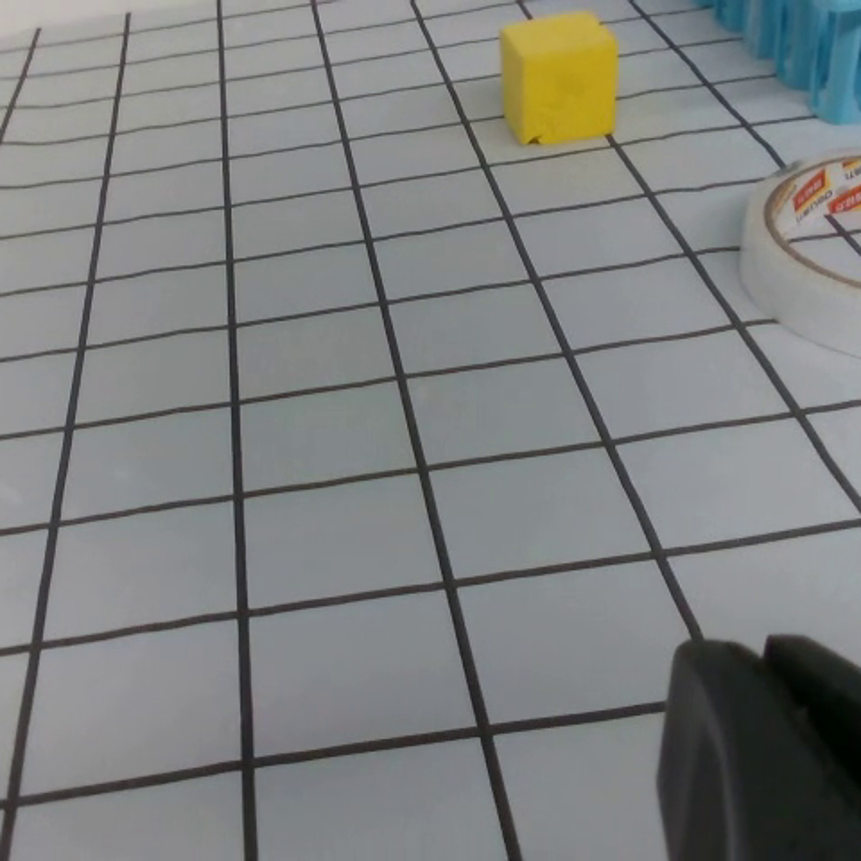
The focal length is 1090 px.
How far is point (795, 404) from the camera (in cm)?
31.5
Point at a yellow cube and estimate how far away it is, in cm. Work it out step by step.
Position in the image: (558, 76)
Edges: (503, 78), (616, 78)
Span in pixels = 616 - 503 = 113 px
Real span ~ 4.7 cm
Distance from the camera = focal length * real span / span in pixels = 1090 * 4.7 / 113 = 45.3 cm
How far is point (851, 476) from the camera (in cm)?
29.1
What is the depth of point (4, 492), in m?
0.32
